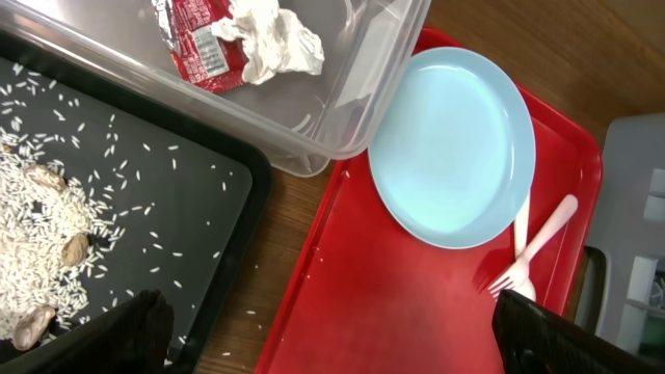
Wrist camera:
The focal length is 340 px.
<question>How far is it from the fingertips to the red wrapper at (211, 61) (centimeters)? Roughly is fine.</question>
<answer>About 21 centimeters</answer>
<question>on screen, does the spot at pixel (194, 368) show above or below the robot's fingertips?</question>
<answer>Below</answer>
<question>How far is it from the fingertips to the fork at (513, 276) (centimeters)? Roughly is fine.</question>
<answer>About 30 centimeters</answer>
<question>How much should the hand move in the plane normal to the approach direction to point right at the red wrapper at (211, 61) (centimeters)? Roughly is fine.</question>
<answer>9 centimeters left, then 5 centimeters up</answer>
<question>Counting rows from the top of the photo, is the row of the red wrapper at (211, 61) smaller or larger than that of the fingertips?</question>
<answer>Smaller</answer>
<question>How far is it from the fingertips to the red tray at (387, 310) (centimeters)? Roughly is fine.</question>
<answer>About 23 centimeters</answer>
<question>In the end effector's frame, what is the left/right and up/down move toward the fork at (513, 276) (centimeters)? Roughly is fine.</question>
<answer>18 centimeters right, then 15 centimeters down</answer>
